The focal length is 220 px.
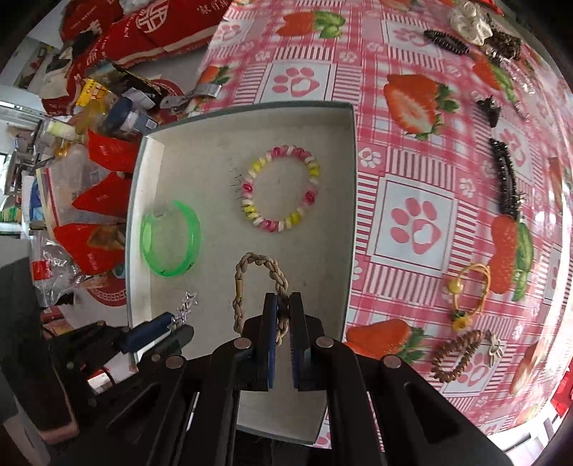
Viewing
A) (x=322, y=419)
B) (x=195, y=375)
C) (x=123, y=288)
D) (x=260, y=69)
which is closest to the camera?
(x=195, y=375)

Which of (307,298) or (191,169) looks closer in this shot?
(307,298)

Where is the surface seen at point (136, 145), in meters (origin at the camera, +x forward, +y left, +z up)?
(0.382, 0.324, 0.224)

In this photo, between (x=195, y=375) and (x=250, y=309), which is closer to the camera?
(x=195, y=375)

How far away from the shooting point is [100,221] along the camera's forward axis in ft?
1.298

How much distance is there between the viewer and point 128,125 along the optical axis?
36.5 cm

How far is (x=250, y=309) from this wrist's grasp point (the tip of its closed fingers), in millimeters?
65

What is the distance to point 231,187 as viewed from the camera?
0.617 feet

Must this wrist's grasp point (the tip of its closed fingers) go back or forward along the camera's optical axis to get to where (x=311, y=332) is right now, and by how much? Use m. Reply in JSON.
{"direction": "back", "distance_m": 0.040}

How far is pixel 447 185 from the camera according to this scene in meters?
0.145

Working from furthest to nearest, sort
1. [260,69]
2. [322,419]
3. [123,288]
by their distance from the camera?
1. [123,288]
2. [260,69]
3. [322,419]

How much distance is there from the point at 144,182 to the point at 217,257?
0.394 ft

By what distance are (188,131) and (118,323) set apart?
67.1 centimetres

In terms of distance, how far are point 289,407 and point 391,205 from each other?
0.212 meters

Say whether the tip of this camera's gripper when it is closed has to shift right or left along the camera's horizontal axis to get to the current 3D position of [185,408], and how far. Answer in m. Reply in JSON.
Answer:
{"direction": "left", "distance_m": 0.031}

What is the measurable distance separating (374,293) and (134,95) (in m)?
0.649

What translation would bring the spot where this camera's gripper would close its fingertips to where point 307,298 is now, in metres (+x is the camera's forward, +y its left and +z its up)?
(0.043, -0.020, -0.006)

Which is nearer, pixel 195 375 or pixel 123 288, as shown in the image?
pixel 195 375

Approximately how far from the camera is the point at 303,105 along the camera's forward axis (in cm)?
14.5

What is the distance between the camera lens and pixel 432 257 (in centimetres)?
15.1

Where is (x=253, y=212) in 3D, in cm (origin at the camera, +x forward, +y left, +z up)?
(17.7, 2.3, 2.6)

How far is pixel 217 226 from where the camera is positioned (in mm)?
191

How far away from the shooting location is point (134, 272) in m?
0.195

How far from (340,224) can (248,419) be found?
21.1 centimetres

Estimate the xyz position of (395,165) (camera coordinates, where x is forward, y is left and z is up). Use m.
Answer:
(0.158, -0.096, 0.066)

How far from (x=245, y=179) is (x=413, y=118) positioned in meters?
0.167

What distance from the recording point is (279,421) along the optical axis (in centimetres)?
17.1
